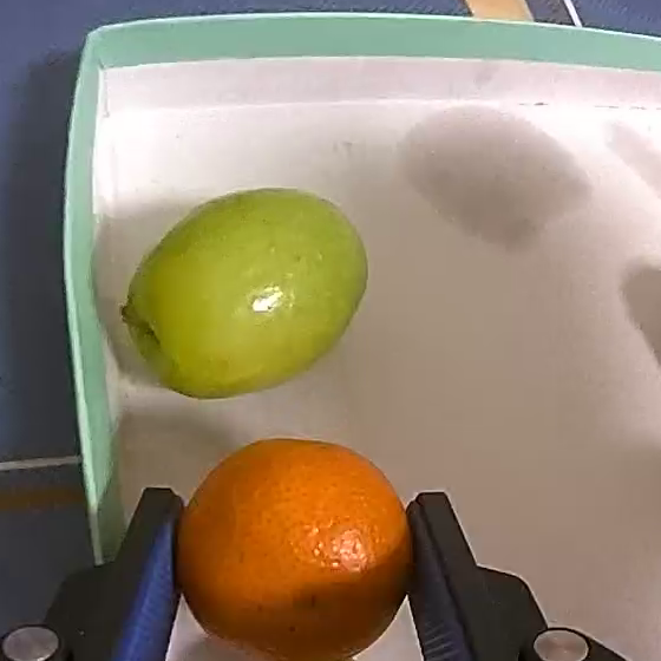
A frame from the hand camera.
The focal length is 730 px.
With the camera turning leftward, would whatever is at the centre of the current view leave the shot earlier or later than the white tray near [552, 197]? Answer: later
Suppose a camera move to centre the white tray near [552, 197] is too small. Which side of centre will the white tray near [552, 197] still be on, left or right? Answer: right
